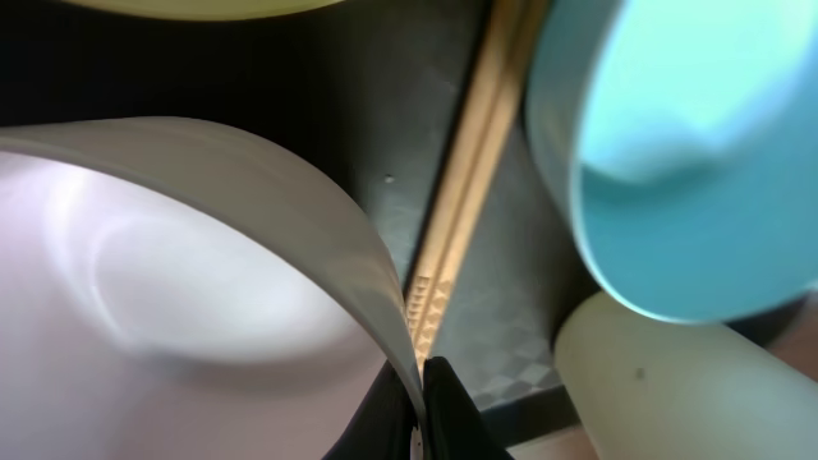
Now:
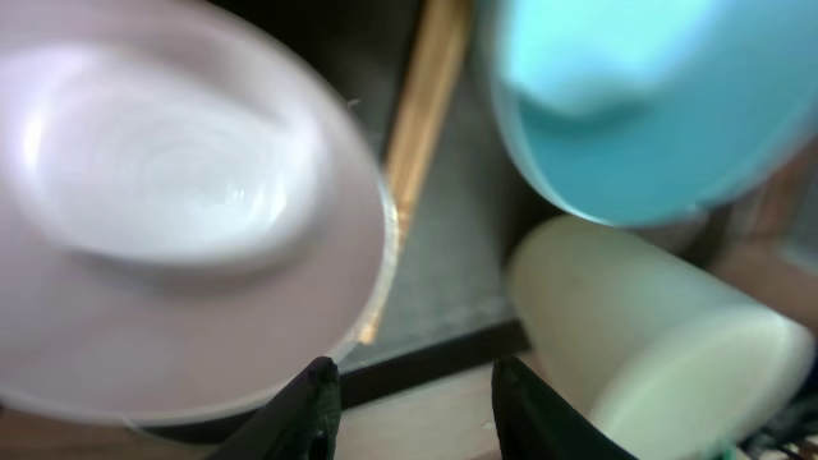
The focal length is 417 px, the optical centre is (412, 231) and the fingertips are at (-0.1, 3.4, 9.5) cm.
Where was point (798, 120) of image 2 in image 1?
out of view
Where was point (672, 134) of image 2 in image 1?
[751, 206]
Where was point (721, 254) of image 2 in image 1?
[791, 329]
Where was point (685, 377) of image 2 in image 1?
out of view
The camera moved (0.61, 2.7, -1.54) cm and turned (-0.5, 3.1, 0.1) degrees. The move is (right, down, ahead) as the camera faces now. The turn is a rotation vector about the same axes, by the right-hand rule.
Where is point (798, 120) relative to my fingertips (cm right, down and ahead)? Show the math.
Same point in image 1: out of view, so can't triangulate
Estimated depth: about 13.0 cm
Right of the camera: about 12.2 cm
Down from the camera: about -3.5 cm
From the fingertips = (right, down, depth) - fingertips = (12.2, -3.5, 13.0) - (-0.1, 3.4, 9.5) = (12.3, -6.9, 3.5) cm
Is that point where the fingertips would close? no
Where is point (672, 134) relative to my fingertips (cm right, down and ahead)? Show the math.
Same point in image 1: (751, 206)
Lens distortion: small
Without the rotation = (751, 206) rotated by (0.5, -3.1, -0.1) degrees = (715, 203)
Parallax in y = 203 - 134 = 69 px
Pixels from centre = 203 - 231 = -28 px
Depth = (focal length * move down - pixels from centre * move ahead) / parallax = (417 * 2.7 - (-28) * (-1.54)) / 69 = (1125.9 - 43.12) / 69 = 1082.78 / 69 = 15.7 cm
Right of the camera = (x - centre x) * depth / focal length = (672 - 412) * 15.7 / 417 = 9.8 cm
Down from the camera = (y - centre y) * depth / focal length = (134 - 231) * 15.7 / 417 = -3.7 cm
From the fingertips = (right, down, depth) - fingertips = (9.8, -3.7, 15.7) - (-0.1, 3.4, 9.5) = (9.9, -7.1, 6.2) cm
Is that point where the fingertips would close? no
